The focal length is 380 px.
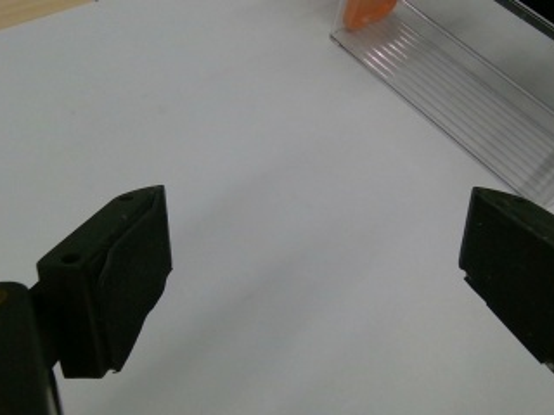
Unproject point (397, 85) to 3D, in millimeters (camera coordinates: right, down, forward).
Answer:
(113, -114, 345)

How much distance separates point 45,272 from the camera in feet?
0.216

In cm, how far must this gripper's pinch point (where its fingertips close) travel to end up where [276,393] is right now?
13.8

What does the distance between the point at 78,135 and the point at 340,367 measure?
237mm

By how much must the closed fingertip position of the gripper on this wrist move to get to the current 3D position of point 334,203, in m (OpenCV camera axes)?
(0.028, -0.010, 0.163)

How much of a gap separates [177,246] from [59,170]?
9.8 centimetres

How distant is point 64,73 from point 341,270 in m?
0.261

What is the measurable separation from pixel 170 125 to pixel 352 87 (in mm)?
164

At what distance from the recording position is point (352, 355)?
224 mm

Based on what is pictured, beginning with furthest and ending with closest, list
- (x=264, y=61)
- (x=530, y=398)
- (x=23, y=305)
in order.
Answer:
1. (x=264, y=61)
2. (x=530, y=398)
3. (x=23, y=305)

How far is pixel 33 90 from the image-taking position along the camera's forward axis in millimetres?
285

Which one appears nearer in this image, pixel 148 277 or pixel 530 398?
pixel 148 277

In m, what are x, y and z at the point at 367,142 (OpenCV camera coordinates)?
(0.076, -0.054, 0.308)

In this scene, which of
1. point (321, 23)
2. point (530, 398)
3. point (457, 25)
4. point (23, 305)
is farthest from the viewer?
point (457, 25)

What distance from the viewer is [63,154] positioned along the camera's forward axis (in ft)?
0.862

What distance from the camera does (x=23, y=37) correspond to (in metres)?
0.310

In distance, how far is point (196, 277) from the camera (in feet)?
0.768

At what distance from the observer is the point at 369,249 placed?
0.260m

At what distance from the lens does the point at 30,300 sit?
0.065 metres

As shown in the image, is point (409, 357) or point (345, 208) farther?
point (345, 208)

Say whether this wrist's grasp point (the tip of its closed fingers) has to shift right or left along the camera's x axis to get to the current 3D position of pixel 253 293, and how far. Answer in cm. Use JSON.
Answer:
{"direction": "left", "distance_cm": 2.9}

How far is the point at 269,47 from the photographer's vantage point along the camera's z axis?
347mm

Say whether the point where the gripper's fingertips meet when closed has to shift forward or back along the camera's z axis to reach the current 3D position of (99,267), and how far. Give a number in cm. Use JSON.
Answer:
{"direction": "back", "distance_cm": 4.4}

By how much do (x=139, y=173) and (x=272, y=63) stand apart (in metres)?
0.159

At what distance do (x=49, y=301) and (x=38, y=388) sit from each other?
0.074ft

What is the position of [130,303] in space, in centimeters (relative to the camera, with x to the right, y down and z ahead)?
(-3.0, 2.0, 7.7)

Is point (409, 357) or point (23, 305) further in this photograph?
point (409, 357)
